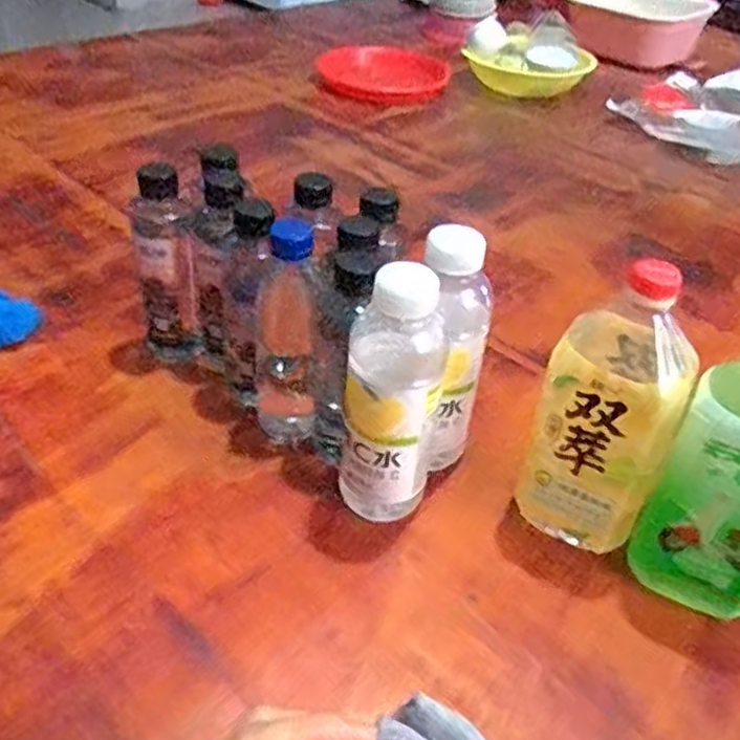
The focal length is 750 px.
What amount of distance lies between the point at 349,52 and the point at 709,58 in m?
0.85

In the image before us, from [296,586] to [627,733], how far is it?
8.84 inches

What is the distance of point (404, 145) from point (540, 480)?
804 mm

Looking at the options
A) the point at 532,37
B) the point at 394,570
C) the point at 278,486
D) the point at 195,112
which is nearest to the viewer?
the point at 394,570

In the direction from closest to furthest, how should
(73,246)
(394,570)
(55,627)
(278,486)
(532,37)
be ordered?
(55,627), (394,570), (278,486), (73,246), (532,37)

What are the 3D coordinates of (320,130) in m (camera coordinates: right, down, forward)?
(-0.081, -0.388, 1.214)

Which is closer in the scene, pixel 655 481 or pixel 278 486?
pixel 655 481

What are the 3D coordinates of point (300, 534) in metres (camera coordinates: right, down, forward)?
(-0.051, 0.120, 0.547)

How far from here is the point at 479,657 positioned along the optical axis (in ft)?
1.57

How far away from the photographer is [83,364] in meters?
0.68

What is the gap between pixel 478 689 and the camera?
1.513 feet

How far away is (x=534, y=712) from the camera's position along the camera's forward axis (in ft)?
1.49

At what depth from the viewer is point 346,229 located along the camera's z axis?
57.6 cm

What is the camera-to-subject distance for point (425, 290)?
46.3 centimetres

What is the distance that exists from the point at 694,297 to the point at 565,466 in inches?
17.30

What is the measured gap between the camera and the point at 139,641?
0.47m

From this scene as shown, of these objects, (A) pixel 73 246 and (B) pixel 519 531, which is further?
(A) pixel 73 246

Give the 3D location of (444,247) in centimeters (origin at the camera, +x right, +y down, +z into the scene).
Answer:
(5.1, -8.2, 50.5)

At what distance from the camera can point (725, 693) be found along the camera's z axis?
468 mm

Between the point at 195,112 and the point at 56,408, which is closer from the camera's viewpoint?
the point at 56,408

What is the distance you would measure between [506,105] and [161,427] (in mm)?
980

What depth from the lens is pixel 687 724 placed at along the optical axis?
0.45m

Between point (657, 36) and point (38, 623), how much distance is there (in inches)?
60.35
